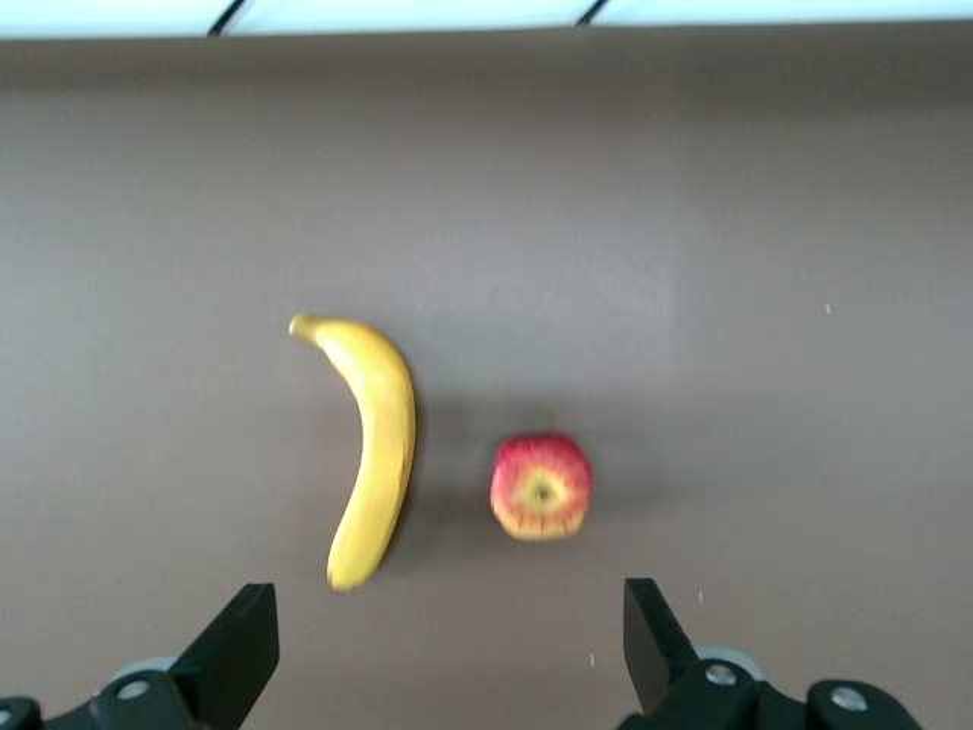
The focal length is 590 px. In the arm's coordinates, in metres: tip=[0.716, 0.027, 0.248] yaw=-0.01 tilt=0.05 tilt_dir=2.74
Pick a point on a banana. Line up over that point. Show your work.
Banana: at (377, 450)
Going straight down, the gripper lands at: (494, 435)
Error right in the image ≈ -0.074 m
Error up in the image ≈ -0.002 m
Image right, in the arm's axes = (cos(yaw), sin(yaw)) = (cos(-0.01), sin(-0.01)) = (1.000, -0.010)
Image up, in the arm's axes = (-sin(yaw), cos(yaw)) = (0.010, 1.000)
Move = error right × image right + error up × image up = -0.074 × (1.000, -0.010) + (-0.002) × (0.010, 1.000) = (-0.074, -0.001) m
New position = tip + move = (0.716, 0.027) + (-0.074, -0.001) = (0.642, 0.026) m
Distance to move = √((-0.074)² + (-0.001)²) = 0.074 m
Lined up before moving (within 0.02 m)? 0.074 ≥ 0.02, so no
